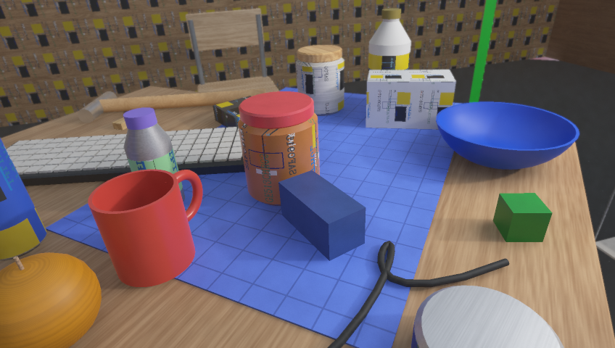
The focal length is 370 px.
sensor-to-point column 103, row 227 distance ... 29.1 centimetres.
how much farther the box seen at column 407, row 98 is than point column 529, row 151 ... 16.0 centimetres.
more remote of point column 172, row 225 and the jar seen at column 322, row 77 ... The jar seen at column 322, row 77.
